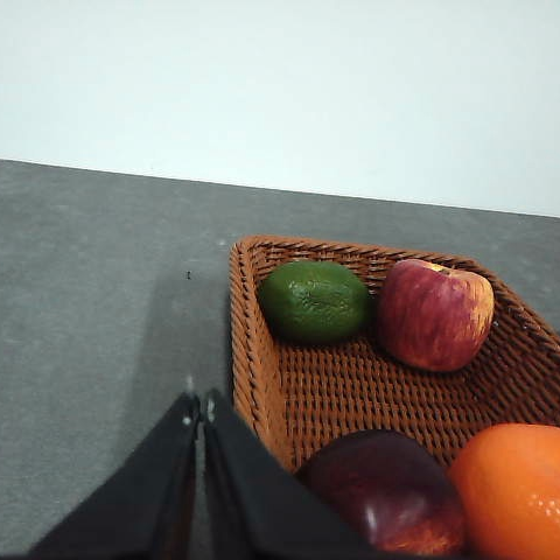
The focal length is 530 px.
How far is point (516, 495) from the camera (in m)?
0.208
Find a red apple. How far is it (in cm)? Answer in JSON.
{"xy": [435, 309], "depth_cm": 33.1}
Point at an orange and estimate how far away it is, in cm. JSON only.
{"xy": [508, 471], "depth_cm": 21.6}
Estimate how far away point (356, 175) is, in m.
0.729
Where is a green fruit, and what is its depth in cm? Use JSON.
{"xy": [315, 302], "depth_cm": 35.2}
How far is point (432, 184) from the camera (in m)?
0.735
